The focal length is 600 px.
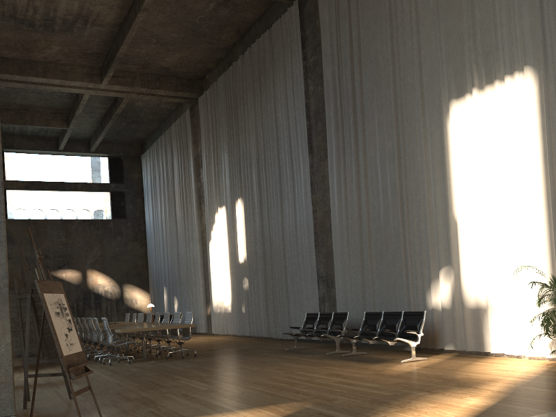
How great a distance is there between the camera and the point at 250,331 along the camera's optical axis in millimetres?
18414

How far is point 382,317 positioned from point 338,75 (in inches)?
229

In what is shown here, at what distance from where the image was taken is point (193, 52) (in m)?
20.4

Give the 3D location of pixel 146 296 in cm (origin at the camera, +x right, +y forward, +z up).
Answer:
(-661, 2998, -441)

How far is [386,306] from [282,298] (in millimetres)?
4680

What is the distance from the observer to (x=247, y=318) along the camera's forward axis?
18.5m

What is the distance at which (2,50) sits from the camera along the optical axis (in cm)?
1936

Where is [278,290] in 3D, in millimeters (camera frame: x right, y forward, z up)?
(0, 16673, -2282)

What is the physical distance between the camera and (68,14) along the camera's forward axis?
17387 mm

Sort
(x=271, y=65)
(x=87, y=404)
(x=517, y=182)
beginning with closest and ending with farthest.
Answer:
(x=87, y=404), (x=517, y=182), (x=271, y=65)

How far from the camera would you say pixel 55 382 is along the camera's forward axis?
33.0 ft

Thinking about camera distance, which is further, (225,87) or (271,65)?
(225,87)

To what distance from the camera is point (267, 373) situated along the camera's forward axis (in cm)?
944

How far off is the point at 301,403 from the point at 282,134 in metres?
10.9

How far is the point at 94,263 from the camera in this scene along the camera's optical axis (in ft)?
95.6

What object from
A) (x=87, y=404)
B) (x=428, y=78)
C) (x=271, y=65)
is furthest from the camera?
(x=271, y=65)

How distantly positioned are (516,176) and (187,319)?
306 inches

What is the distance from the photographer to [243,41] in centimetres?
1943

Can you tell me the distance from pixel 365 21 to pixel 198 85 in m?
10.7

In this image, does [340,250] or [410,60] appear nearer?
[410,60]

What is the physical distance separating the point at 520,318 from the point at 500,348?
0.66 metres

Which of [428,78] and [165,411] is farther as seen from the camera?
[428,78]

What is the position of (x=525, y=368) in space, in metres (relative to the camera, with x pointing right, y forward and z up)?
(3.46, 8.16, -2.23)
